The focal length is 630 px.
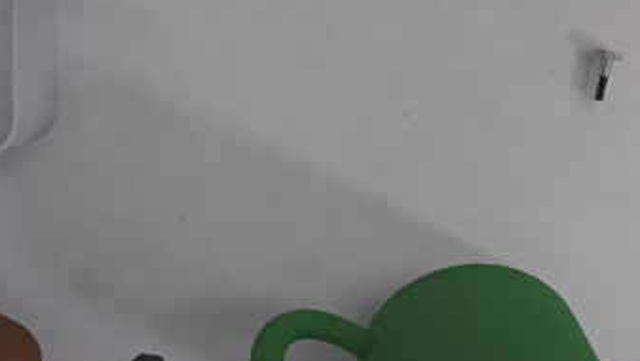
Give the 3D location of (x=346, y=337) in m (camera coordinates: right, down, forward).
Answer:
(0.008, 0.052, 0.206)

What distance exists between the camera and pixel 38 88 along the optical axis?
8.44 inches

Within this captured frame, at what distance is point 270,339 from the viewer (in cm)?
17.7

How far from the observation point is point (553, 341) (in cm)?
16.8

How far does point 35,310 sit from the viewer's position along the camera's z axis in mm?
254

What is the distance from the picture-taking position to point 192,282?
9.43 inches

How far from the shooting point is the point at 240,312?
24.0cm

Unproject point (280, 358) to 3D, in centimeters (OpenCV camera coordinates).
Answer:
(-1.2, 4.9, 17.0)

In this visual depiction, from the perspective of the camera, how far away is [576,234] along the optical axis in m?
0.21

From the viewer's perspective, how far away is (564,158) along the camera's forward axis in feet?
0.69
